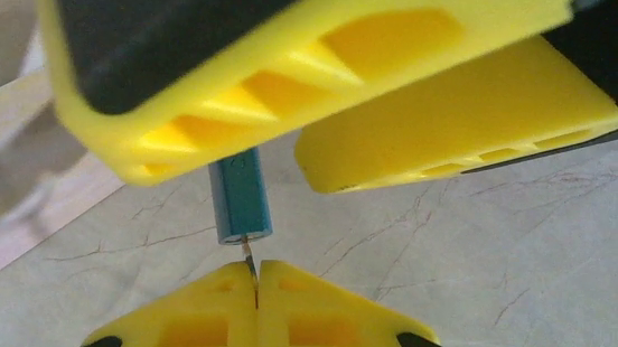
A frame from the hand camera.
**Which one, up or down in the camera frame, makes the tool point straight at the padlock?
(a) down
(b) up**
(b)

